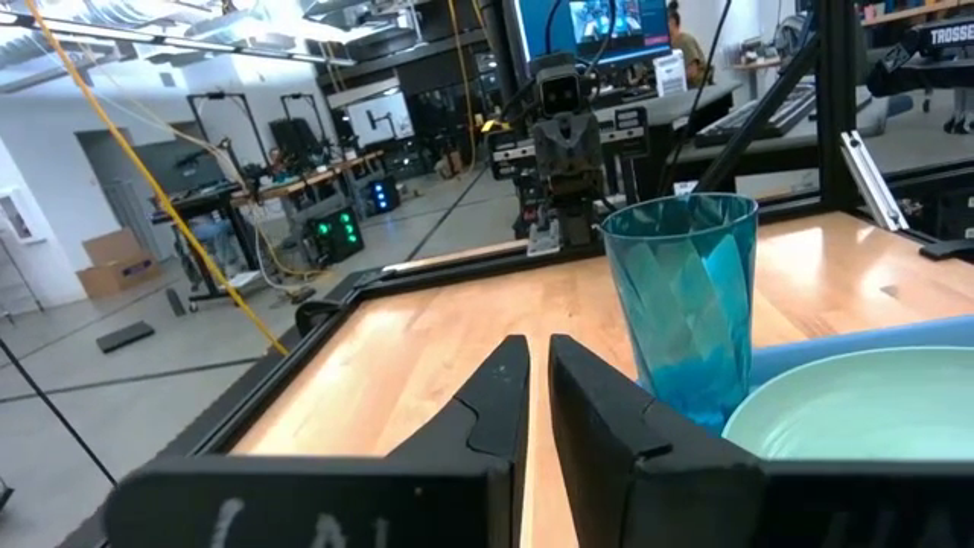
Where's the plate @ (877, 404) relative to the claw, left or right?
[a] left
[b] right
b
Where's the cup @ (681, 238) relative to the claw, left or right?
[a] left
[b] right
b
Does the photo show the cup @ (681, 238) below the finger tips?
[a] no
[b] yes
a
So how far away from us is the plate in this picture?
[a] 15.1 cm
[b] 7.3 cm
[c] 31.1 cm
c
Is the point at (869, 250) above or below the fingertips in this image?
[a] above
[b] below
a
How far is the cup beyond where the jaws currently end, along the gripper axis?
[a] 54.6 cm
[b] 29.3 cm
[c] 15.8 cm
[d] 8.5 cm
c
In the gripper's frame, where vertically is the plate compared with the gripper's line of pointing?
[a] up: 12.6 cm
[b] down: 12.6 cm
b
